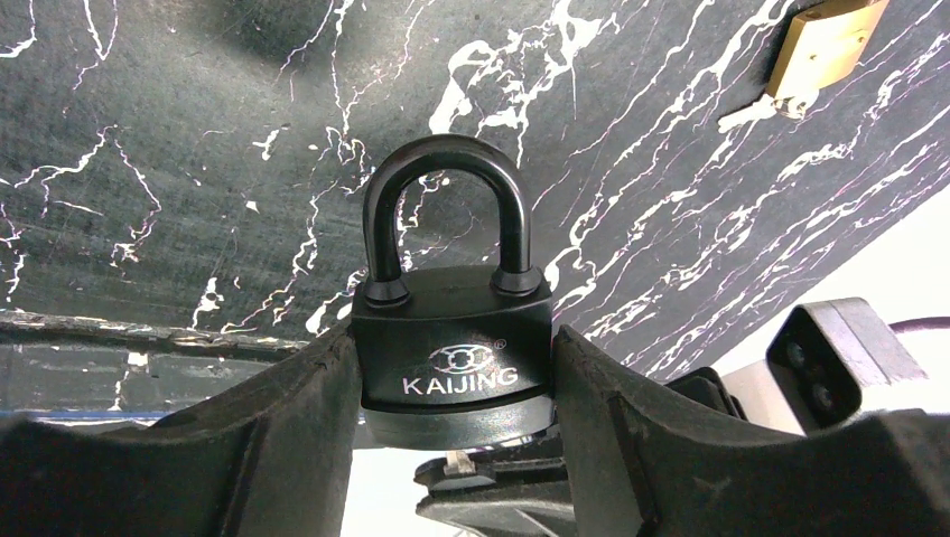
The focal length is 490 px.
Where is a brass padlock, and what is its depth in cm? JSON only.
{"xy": [832, 28], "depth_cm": 25.7}
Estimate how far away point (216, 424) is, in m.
0.071
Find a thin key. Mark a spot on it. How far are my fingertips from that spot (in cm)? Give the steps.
Where the fingertips would meet: at (458, 330), depth ~ 14.9 cm
Thin key: at (760, 111), depth ~ 30.4 cm
Forward = object depth - fingertip depth = 30.4 - 14.9 = 15.5 cm
Right of the fingertips ~ 18.8 cm
Down from the fingertips ~ -12.0 cm
Distance = sqrt(forward**2 + right**2 + down**2) = sqrt(15.5**2 + 18.8**2 + (-12.0)**2) = 27.2 cm
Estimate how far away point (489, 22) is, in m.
0.207
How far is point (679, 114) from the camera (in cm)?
28.5
